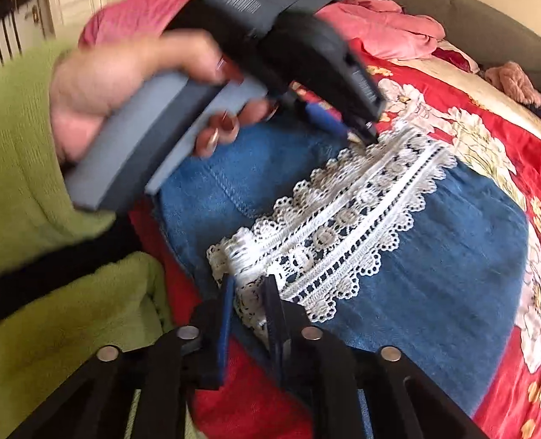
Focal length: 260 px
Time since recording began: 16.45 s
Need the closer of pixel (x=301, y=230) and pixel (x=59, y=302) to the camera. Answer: pixel (x=59, y=302)
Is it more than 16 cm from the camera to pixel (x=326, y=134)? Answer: Yes.
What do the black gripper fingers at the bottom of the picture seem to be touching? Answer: They seem to be touching the lace-trimmed edge of the blue denim item.
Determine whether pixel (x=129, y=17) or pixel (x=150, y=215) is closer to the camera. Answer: pixel (x=150, y=215)
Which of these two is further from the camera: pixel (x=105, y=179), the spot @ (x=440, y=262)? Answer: spot @ (x=440, y=262)
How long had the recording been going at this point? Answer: 16.45 seconds
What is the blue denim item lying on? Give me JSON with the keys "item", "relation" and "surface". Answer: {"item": "blue denim item", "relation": "on", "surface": "red floral fabric"}
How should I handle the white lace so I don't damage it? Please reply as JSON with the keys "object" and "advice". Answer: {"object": "white lace", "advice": "Grip it gently together with the sturdier fabric beneath it, and avoid snagging or pulling on the openwork and scalloped edges."}
